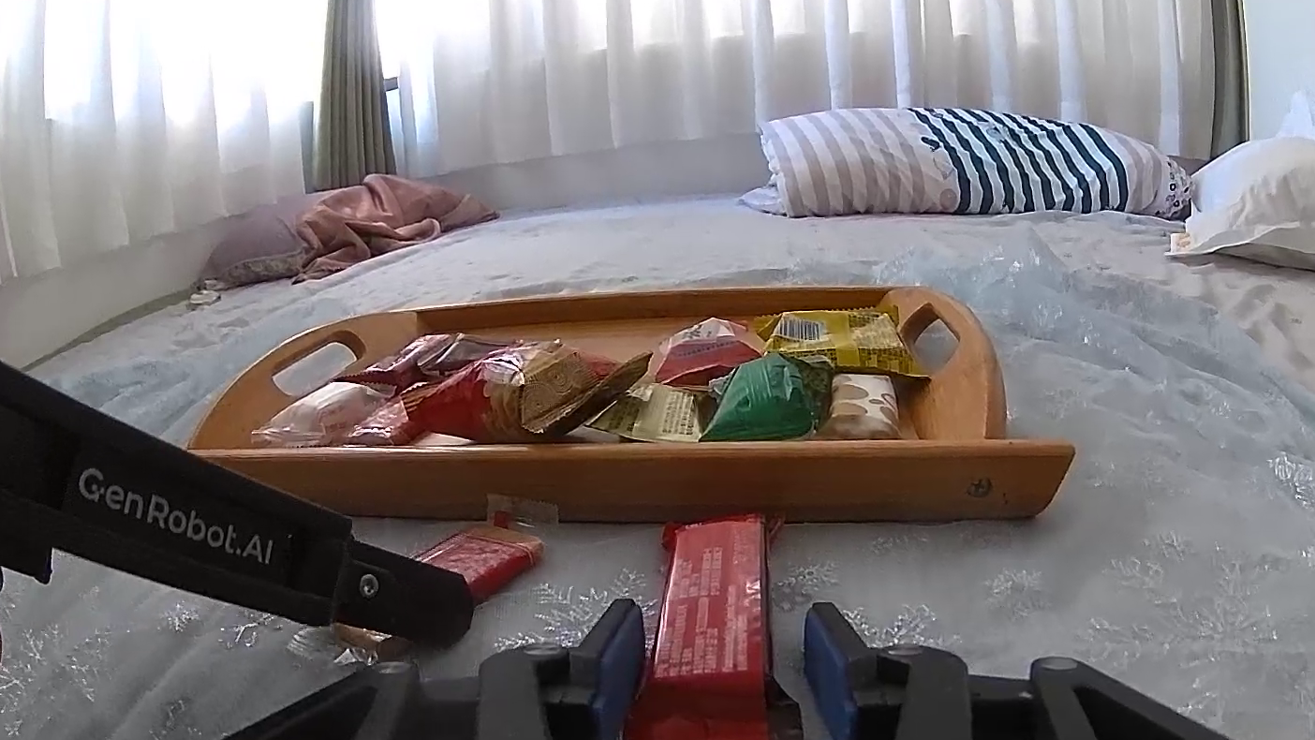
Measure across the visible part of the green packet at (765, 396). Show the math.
Actual span ≈ 3.9 cm
Endpoints: (718, 396), (829, 396)
Span in the image = 829 - 718 = 111 px
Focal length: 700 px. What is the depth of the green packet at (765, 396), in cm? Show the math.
Distance = focal length * actual span / span in the image = 700 * 3.9 / 111 = 24.6 cm
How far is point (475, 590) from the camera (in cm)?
17.8
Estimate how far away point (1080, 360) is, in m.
0.34
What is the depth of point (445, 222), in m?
1.43
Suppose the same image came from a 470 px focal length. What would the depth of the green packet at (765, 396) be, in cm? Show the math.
Distance = focal length * actual span / span in the image = 470 * 3.9 / 111 = 16.5 cm
